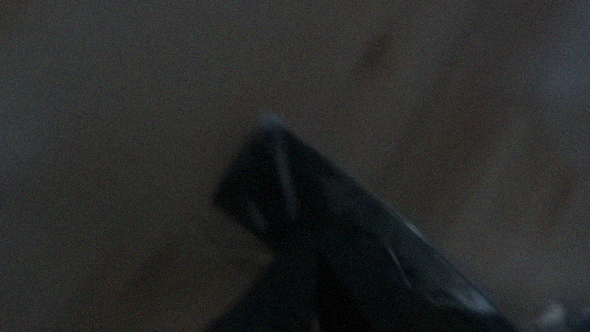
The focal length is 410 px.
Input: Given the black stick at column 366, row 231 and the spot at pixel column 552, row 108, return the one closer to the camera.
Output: It looks like the black stick at column 366, row 231 is nearer.
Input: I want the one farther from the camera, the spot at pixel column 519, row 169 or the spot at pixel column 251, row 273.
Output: I'd go with the spot at pixel column 519, row 169.
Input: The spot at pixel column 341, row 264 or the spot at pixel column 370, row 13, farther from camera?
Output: The spot at pixel column 370, row 13 is farther.
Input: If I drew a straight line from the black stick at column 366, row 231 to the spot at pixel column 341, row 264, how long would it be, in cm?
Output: About 3.3 cm, straight-line.
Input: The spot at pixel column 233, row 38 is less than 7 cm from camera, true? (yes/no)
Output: No
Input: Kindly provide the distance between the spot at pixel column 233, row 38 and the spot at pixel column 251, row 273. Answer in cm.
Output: Approximately 5.8 cm.
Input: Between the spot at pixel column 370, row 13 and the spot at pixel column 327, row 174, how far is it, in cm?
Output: Looks like 4.9 cm.
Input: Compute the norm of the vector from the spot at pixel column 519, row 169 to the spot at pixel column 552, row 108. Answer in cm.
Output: It's about 2.9 cm.
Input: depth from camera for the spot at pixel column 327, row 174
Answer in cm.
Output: About 10.9 cm from the camera.
